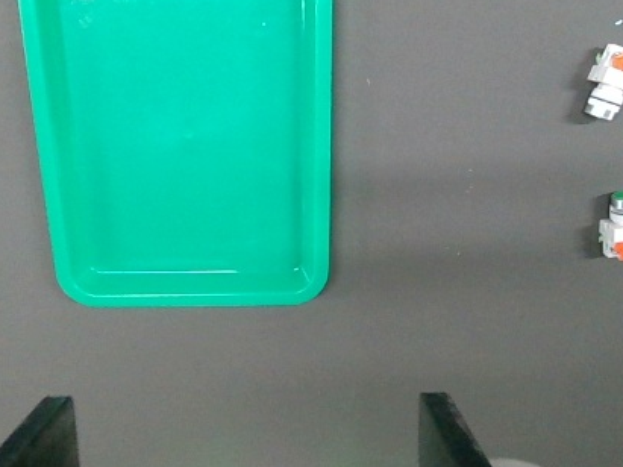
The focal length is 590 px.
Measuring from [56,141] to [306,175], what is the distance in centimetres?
23.1

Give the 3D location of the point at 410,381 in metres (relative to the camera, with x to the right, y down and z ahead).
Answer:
(0.107, 0.161, 0.653)

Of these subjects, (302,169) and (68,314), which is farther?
(68,314)

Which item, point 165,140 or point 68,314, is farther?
point 68,314

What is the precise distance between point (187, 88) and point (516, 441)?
1.744 ft

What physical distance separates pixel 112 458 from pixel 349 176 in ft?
1.389

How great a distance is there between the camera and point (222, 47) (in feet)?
1.714

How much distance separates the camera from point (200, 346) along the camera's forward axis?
2.055ft

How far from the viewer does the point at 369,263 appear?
1.976 ft

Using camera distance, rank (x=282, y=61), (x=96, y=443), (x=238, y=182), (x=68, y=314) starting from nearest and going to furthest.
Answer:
(x=282, y=61) < (x=238, y=182) < (x=68, y=314) < (x=96, y=443)

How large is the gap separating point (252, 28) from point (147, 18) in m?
0.094

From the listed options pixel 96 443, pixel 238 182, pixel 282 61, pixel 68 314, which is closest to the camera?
pixel 282 61

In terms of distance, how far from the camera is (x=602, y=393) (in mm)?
670

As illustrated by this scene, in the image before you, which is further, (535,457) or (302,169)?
(535,457)

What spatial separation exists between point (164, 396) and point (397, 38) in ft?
1.460

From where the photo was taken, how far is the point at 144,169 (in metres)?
0.557

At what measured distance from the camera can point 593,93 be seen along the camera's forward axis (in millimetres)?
534

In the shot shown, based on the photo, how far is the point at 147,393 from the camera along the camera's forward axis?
2.113ft

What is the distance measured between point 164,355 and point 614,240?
0.470m

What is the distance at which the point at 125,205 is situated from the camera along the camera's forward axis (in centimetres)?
56.9

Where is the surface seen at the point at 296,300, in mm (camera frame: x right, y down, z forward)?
(-16, 66, 582)

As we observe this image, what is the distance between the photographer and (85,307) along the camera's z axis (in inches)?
23.83

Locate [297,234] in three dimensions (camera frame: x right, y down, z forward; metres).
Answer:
(-0.014, 0.000, 0.583)
